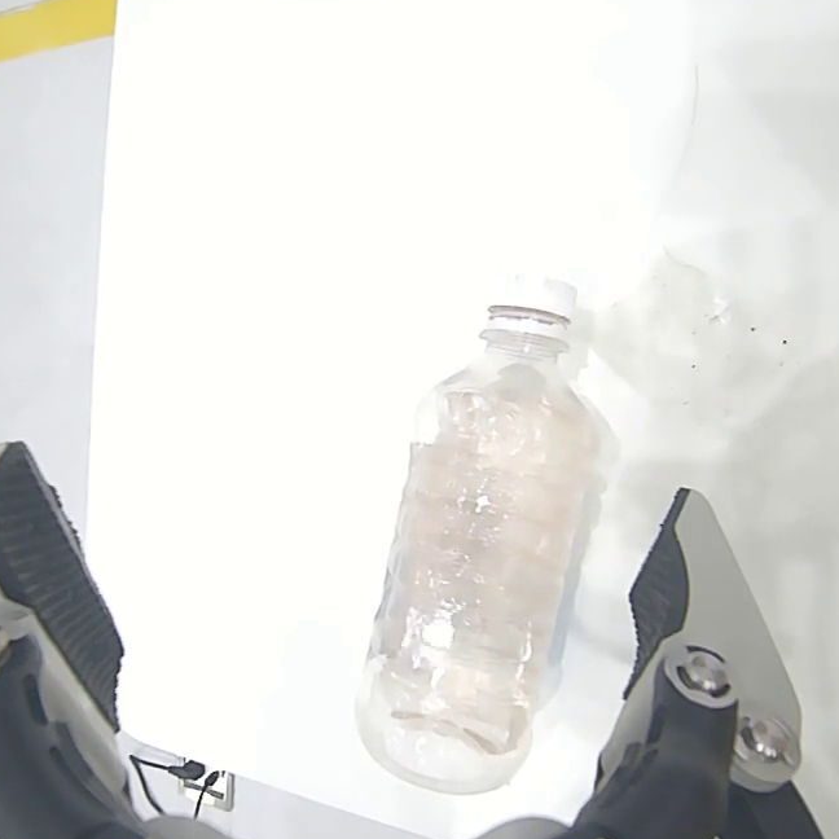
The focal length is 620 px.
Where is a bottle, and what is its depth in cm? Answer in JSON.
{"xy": [504, 447], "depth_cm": 21.0}
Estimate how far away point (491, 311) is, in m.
0.22
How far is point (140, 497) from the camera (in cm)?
32.8
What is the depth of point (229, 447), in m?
0.31
